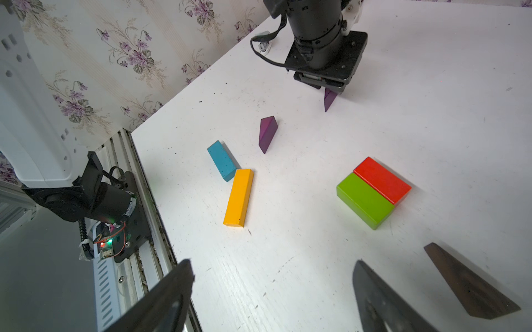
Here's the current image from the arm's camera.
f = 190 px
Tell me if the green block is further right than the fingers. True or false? true
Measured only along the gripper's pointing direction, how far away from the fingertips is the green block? approx. 12.5 cm
